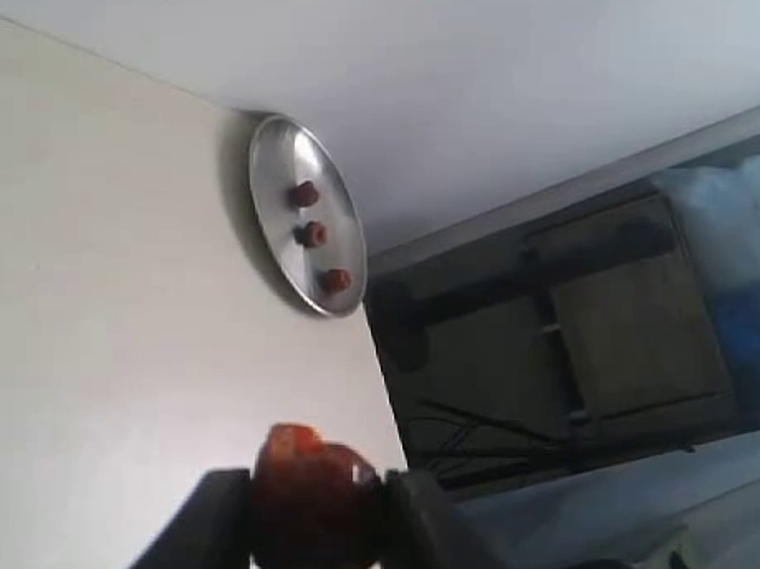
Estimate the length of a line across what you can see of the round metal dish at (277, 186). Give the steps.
Physical size ≈ 20.6 cm
Edge pixels: (263, 119), (349, 313)
Size in pixels = √((349 − 263)² + (313 − 119)²) = 212 px
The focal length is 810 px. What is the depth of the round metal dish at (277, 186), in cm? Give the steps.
Depth = focal length × physical size / size in pixels = 810 × 20.6 / 212 = 78.7 cm
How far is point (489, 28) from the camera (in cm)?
75.8
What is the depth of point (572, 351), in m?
3.603
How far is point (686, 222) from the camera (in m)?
3.479
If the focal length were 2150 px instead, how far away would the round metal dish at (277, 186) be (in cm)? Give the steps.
Depth = focal length × physical size / size in pixels = 2150 × 20.6 / 212 = 208.9 cm
